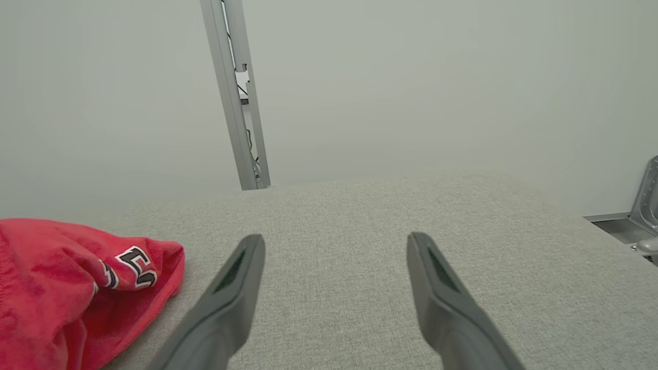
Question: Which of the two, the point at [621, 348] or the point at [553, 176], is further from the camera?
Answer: Looks like the point at [553, 176].

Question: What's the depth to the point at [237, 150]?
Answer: 29.3 inches, roughly.

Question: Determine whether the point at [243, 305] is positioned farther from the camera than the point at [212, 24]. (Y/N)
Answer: N

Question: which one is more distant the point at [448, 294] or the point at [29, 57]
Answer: That's the point at [29, 57].

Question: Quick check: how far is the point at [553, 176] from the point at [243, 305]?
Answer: 38.2 inches or so.

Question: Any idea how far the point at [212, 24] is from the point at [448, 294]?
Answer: Somewhere around 26.8 inches.

